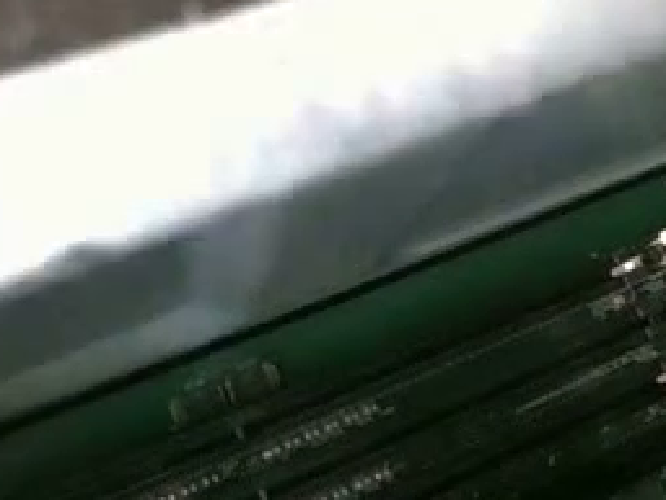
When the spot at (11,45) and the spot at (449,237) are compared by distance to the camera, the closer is the spot at (11,45).
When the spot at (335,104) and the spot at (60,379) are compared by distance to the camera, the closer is the spot at (335,104).
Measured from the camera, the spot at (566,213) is 7.2 inches away.
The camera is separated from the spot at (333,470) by 6.8 inches.
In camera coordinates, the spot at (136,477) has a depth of 6.7 inches.
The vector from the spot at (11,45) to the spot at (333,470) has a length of 5.9 inches.
